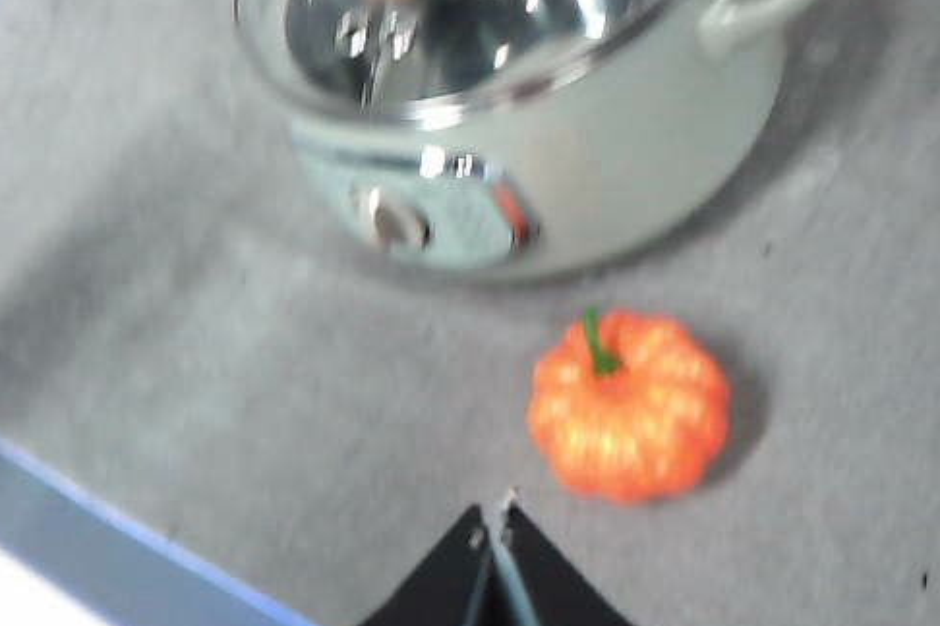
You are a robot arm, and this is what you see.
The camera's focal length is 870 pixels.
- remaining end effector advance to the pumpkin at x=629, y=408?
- about 7.7 in
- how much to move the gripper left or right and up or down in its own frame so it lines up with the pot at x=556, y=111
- right by 1.0 in and up by 1.6 in
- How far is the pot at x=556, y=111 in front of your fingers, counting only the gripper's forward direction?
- about 9.0 in
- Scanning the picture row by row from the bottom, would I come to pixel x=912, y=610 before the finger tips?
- yes
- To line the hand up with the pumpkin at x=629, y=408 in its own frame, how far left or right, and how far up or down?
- right by 2.1 in and down by 2.7 in
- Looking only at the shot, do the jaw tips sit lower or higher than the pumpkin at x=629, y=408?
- lower
